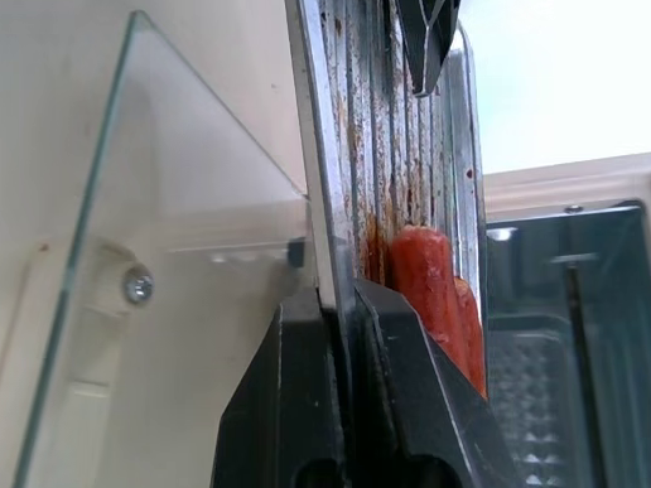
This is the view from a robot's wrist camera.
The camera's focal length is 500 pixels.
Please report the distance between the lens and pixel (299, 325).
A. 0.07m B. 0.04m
A
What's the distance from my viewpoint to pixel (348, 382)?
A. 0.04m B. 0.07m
B
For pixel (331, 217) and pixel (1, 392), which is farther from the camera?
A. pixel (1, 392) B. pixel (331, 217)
A
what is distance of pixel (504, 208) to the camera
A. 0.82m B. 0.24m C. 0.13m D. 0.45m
B
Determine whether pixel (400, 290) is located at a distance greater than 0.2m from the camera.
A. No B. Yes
A
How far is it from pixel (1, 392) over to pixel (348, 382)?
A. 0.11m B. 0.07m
A
